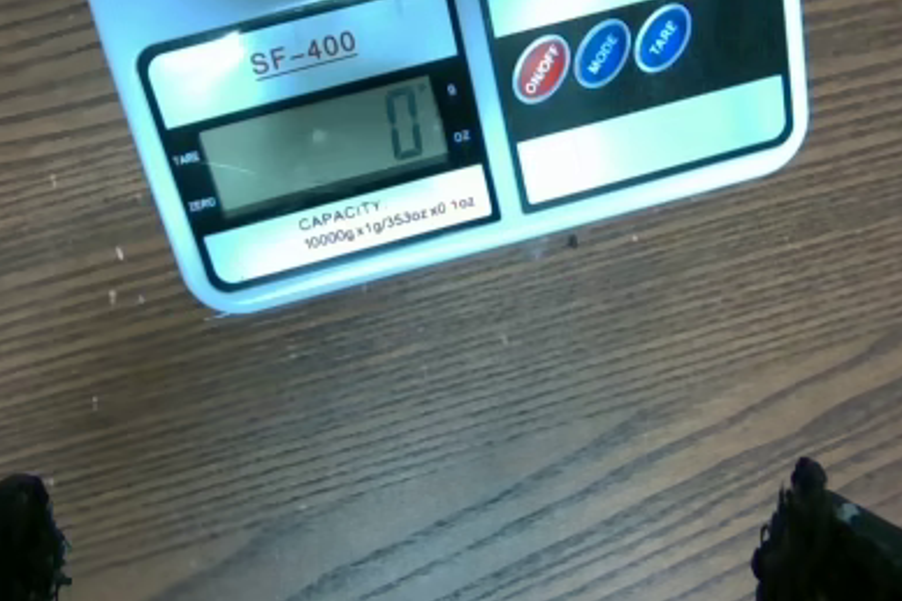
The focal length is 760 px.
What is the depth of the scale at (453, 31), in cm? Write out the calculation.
Physical size ~ 15.4 cm
Opposite edges: (114, 74), (805, 74)
Size in the image = 805 - 114 = 691 px
Depth = focal length * physical size / size in the image = 760 * 15.4 / 691 = 16.9 cm
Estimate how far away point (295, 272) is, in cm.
17.3
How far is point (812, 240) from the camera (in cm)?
20.0
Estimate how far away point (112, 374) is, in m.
0.187
